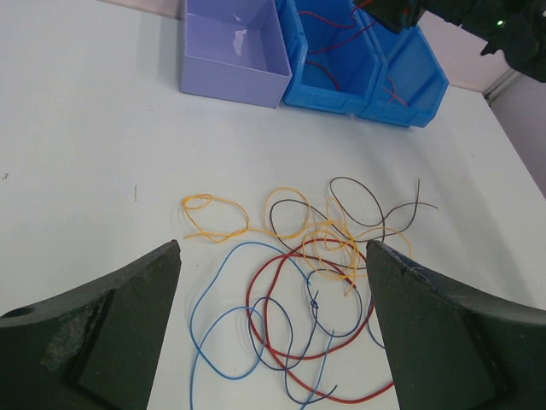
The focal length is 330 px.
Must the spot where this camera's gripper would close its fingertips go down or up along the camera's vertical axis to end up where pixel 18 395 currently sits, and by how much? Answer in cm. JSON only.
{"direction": "down", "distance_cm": 1.7}

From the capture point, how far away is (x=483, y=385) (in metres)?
0.07

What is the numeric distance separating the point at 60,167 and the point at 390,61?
27.82 inches

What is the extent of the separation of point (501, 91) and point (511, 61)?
66.2 centimetres

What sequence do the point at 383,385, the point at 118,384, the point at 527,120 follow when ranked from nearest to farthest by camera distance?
the point at 118,384 → the point at 383,385 → the point at 527,120

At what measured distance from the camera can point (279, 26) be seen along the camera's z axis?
0.59m

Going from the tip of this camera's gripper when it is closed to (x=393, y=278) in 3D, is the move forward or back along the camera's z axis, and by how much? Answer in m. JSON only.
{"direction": "back", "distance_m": 0.033}

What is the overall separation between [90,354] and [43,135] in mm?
440

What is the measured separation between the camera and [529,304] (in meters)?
0.56

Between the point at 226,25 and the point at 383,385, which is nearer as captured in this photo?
the point at 383,385

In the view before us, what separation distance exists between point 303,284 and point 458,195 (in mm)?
402

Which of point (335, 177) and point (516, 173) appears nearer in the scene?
point (335, 177)

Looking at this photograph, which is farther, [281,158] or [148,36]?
[148,36]

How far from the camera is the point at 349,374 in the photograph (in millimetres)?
401

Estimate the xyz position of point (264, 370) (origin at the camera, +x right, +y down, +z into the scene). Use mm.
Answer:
(-12, 182, 371)

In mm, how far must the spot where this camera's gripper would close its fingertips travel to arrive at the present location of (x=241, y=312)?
269

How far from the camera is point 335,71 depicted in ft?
2.25

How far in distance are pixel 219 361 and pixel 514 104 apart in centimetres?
100.2

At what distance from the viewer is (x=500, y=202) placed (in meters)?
0.68

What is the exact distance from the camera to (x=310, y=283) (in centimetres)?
44.4

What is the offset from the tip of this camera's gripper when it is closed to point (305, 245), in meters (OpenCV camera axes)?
(0.044, 0.036, 0.319)

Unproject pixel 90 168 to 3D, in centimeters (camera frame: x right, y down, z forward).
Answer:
(-23.3, -4.9, 41.7)

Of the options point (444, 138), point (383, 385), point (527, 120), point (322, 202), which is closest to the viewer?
point (383, 385)

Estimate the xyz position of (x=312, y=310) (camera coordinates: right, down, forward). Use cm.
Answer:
(4.6, 12.9, 41.9)

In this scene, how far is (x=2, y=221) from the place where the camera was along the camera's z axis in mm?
354

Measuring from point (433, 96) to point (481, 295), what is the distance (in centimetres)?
65.7

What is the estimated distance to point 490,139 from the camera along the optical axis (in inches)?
31.51
